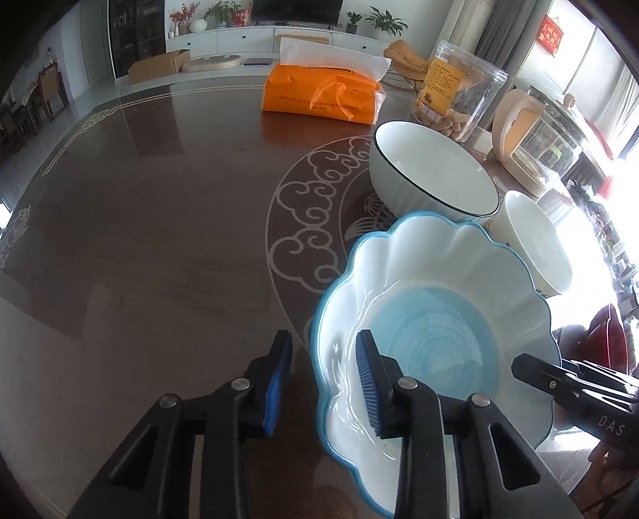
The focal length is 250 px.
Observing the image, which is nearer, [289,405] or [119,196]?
[289,405]

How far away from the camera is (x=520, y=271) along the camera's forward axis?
0.429 ft

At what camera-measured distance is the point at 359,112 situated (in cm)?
24.5

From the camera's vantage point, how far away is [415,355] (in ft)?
0.444

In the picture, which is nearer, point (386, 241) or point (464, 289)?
point (386, 241)

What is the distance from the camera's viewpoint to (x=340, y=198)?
7.62 inches

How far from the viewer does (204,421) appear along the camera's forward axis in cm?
6.3

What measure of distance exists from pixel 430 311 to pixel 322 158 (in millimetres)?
165

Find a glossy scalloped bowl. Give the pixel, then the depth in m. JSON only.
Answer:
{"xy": [435, 343], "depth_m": 0.141}

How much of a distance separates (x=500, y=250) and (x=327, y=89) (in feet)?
0.804

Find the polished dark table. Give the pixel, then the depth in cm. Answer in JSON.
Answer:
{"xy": [160, 240], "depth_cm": 15.0}

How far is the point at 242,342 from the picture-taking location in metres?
0.131

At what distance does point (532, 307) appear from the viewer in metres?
0.126

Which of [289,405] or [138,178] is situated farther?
[138,178]

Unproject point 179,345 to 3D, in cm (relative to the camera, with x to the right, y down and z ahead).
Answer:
(-8.4, 4.1, 12.3)

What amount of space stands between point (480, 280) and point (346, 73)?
26.3 centimetres

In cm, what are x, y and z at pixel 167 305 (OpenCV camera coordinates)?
(-9.8, 1.9, 13.1)

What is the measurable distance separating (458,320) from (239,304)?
0.145 metres

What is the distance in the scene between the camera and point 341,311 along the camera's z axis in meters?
0.108
